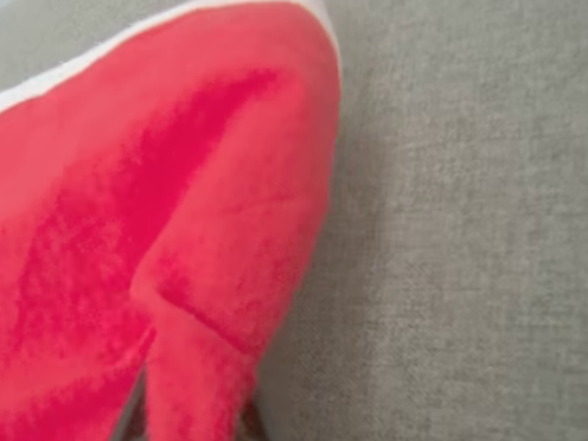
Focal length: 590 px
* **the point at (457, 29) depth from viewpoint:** 15.6cm
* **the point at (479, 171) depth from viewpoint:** 13.0cm
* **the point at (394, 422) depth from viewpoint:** 10.9cm
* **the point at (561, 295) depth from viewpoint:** 10.8cm
